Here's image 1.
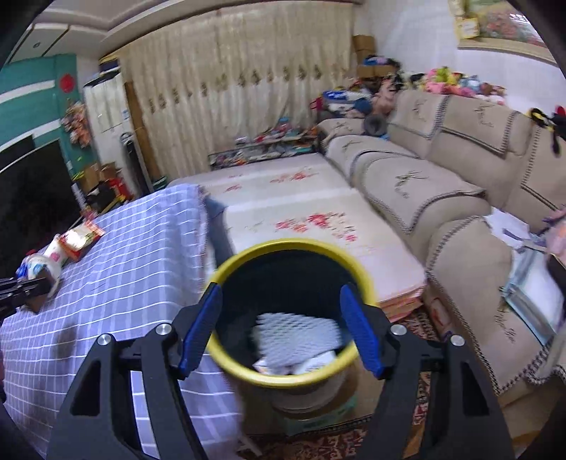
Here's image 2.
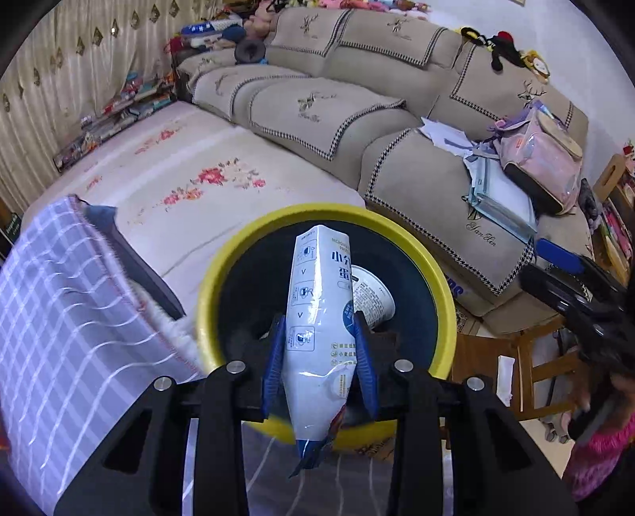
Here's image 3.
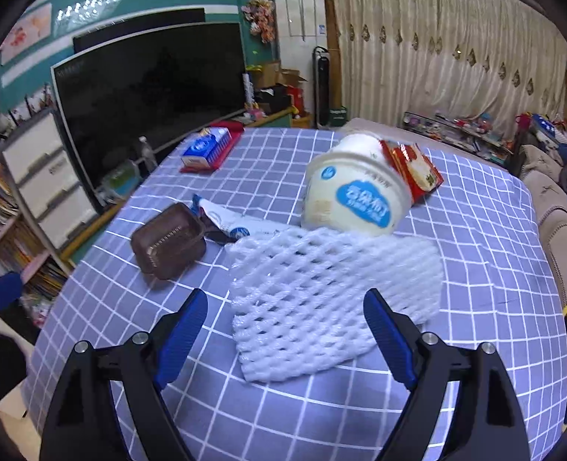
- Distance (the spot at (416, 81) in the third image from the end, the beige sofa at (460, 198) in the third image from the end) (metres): 1.37
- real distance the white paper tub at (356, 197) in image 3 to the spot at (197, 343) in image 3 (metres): 0.15
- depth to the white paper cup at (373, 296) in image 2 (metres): 0.27
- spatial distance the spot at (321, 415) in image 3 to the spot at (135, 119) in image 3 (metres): 1.54
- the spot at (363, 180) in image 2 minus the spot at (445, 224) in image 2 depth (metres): 0.17
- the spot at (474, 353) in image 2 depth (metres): 0.53
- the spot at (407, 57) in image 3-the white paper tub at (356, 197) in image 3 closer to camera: white paper tub at (356, 197) in image 3
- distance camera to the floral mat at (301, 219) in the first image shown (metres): 1.25
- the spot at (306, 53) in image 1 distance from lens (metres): 1.94
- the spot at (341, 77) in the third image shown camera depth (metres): 2.14
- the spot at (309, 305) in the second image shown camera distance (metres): 0.12
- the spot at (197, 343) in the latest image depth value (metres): 0.15
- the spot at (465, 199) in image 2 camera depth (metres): 0.61
